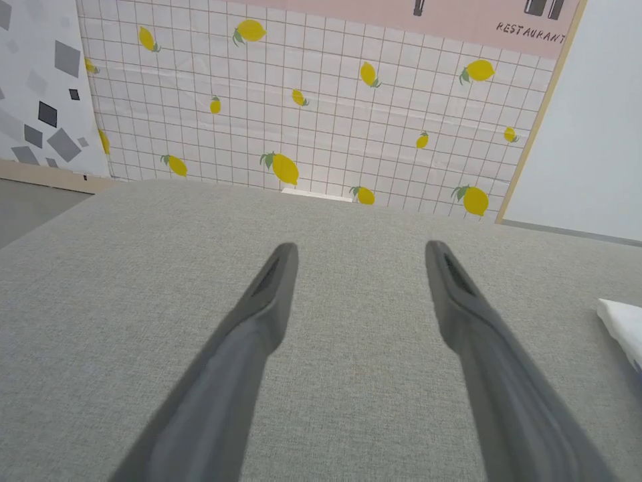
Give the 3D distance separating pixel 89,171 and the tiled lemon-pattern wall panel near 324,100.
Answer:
32.2 inches
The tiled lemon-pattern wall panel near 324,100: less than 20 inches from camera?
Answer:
no
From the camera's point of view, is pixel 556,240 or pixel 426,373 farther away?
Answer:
pixel 556,240
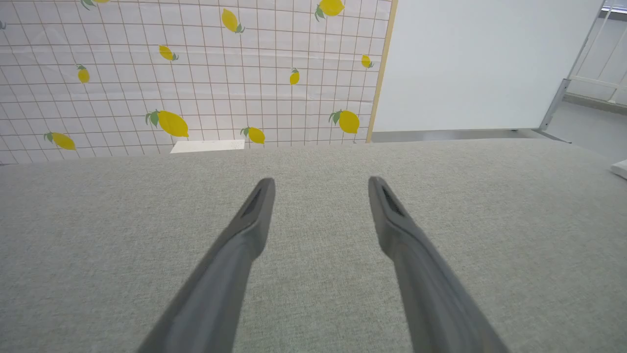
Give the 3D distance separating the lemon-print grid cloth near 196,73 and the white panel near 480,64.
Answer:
46.1 inches
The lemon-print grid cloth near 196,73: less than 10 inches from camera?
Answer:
no
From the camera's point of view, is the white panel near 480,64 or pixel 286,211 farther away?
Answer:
the white panel near 480,64
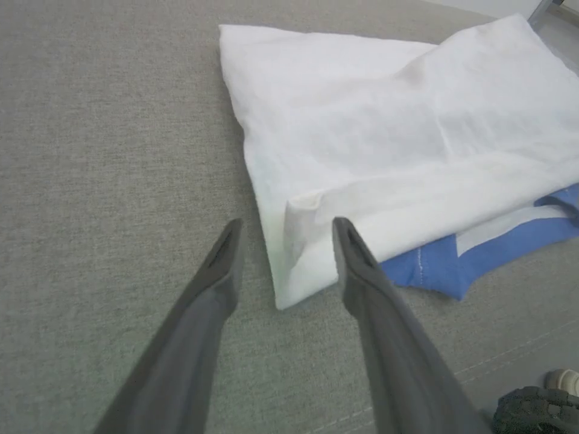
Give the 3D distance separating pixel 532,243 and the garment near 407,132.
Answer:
4.8 inches
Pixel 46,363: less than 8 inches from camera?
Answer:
yes
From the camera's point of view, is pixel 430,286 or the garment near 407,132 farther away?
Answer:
the garment near 407,132
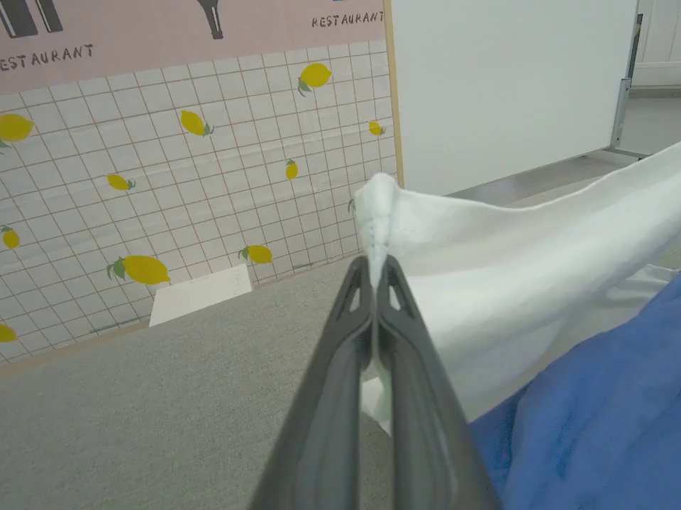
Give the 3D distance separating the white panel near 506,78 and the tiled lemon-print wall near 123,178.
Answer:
46.5 inches
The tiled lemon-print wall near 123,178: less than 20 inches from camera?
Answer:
no
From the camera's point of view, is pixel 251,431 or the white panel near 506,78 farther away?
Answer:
the white panel near 506,78
